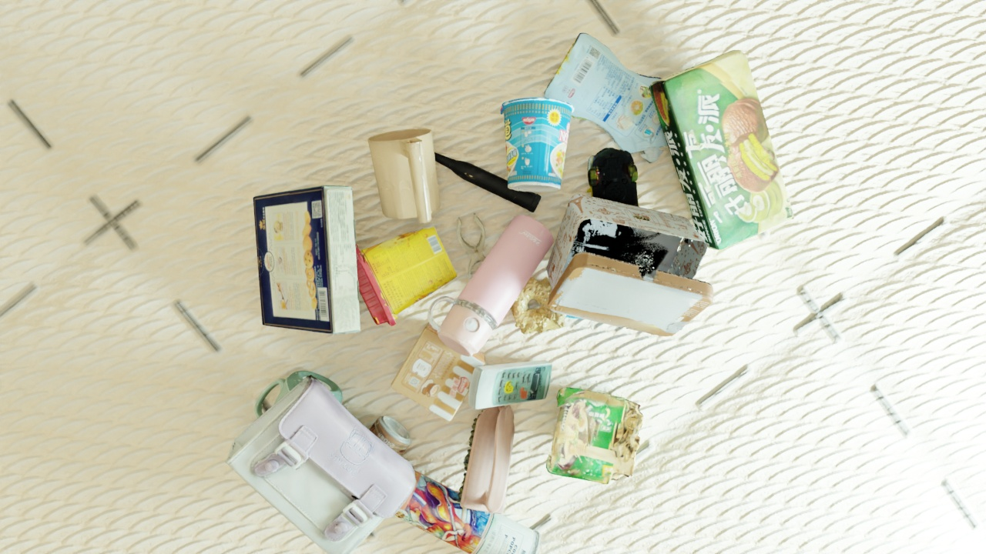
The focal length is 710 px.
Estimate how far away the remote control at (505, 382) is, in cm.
95.8
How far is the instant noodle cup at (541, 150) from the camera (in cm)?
93.2
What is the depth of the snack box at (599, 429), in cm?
96.3
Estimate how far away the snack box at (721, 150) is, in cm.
94.1
